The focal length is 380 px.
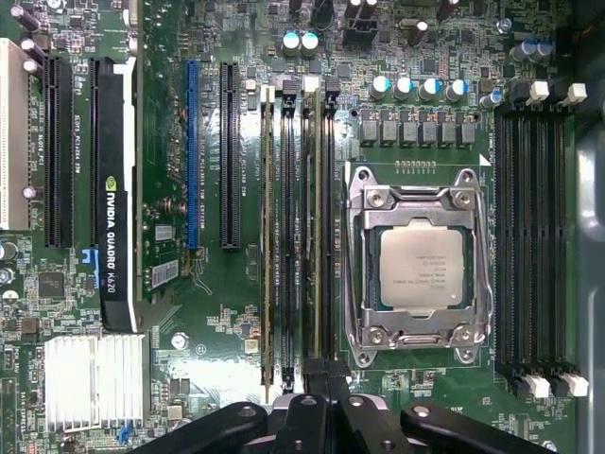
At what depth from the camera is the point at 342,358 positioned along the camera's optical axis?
0.19 metres

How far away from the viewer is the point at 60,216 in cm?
17.7

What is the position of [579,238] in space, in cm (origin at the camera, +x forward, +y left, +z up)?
(20.1, -15.1, -0.3)

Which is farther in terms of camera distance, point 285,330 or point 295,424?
point 285,330

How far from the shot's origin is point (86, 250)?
168 mm

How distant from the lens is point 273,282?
18.7cm

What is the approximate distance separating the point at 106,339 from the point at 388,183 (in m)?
0.16

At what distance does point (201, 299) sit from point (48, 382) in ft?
0.25

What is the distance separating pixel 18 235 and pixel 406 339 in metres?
0.20

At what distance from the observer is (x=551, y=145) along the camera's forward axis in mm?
199

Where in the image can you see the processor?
[422,267]

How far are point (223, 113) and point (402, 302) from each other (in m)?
0.13

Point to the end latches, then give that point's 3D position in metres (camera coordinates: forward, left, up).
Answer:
(308,85), at (0.172, -0.004, 0.068)

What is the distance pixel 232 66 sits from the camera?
0.590 ft

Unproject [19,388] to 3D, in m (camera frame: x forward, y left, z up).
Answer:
(0.179, 0.136, -0.075)

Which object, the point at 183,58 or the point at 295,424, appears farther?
the point at 183,58

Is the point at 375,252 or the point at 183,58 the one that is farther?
the point at 375,252

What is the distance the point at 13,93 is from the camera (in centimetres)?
16.9

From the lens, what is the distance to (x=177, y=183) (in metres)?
0.16
